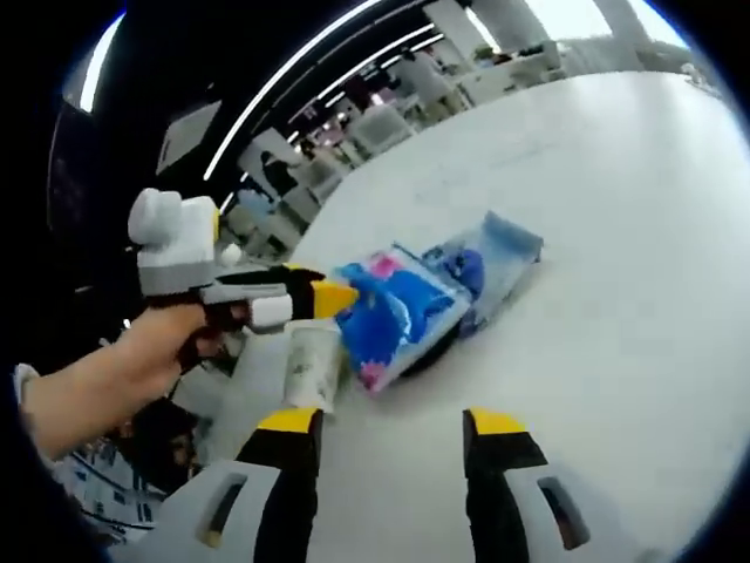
Q1. is the blue packet @ (407, 307) thinner than 65 millimetres across
A1. No.

Q2. The blue packet @ (407, 307) is how far from the camera? No need to be exact.
A2. Depth: 189 millimetres.

